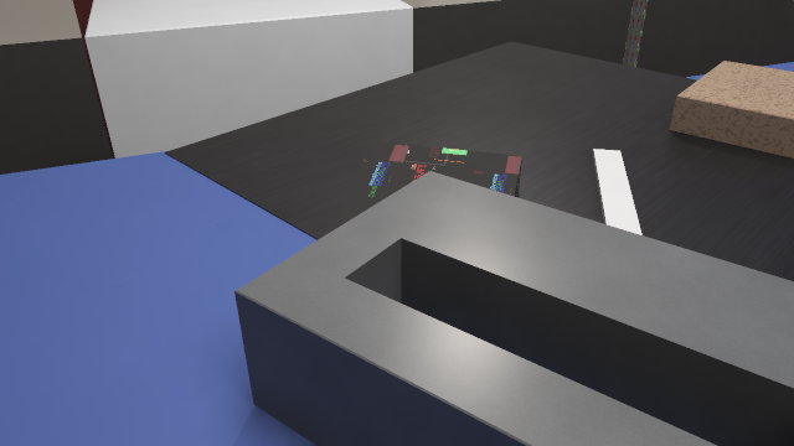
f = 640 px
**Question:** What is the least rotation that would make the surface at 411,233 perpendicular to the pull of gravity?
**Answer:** 1°.

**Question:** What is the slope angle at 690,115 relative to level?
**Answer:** 90°.

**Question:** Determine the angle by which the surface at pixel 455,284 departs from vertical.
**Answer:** 0°.

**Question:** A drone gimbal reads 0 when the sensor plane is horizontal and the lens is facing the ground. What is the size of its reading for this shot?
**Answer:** 60°.

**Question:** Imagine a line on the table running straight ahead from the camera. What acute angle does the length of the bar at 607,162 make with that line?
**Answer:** 12°.

